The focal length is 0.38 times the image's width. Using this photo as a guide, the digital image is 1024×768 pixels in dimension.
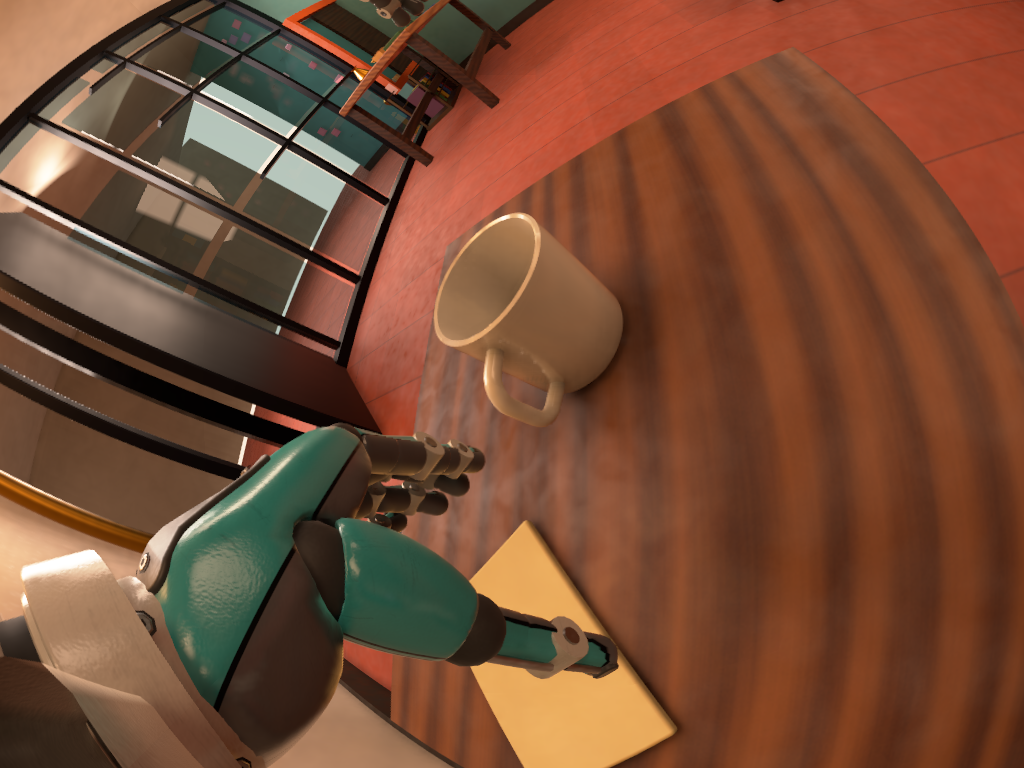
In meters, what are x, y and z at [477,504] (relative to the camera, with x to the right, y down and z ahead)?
(-0.029, 0.102, 0.323)

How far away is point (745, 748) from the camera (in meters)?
0.115

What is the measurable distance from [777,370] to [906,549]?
12.4 centimetres

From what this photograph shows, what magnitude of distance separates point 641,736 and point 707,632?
2.92 inches

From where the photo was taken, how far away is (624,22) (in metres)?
1.439

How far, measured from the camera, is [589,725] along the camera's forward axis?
0.173 meters

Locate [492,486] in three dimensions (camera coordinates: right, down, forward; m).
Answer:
(-0.016, 0.085, 0.318)

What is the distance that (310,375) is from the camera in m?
1.641

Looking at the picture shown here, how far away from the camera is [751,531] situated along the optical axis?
0.558 ft

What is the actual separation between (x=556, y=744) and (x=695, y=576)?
0.147 m

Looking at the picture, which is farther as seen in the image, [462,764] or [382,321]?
[382,321]

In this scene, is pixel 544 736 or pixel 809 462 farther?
pixel 544 736

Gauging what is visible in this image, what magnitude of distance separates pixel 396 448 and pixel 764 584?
0.189 m

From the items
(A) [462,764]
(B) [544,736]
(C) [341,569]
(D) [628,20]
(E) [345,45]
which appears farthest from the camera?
(E) [345,45]

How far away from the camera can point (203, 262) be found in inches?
196.45

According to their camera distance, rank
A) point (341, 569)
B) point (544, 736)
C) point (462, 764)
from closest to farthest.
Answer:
point (341, 569)
point (544, 736)
point (462, 764)

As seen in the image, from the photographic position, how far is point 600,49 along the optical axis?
147.8 cm

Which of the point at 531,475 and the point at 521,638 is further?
the point at 531,475

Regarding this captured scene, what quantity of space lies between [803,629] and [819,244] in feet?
0.726

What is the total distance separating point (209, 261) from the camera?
199.91 inches

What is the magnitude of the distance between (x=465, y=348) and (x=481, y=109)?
283.4 centimetres

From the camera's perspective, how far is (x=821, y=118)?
7.57 inches

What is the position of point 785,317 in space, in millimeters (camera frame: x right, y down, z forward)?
(162, -39, 192)
